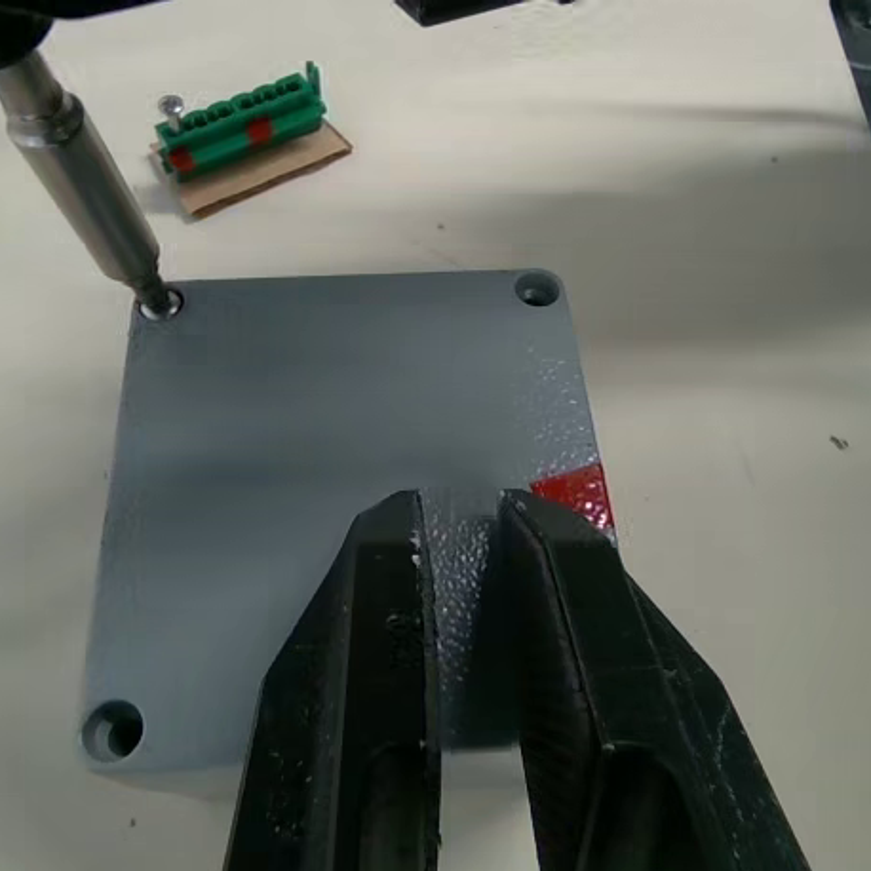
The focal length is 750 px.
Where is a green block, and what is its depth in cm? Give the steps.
Location: (269, 115)
Edge pixels: (160, 158), (321, 93)
Size in pixels = sqrt((321 - 160)**2 + (158 - 93)**2) = 174 px
Real size ~ 4.8 cm
Depth = focal length * real size / size in pixels = 750 * 4.8 / 174 = 20.7 cm
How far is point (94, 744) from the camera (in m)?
0.094
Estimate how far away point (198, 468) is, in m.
0.107
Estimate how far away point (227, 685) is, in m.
0.094
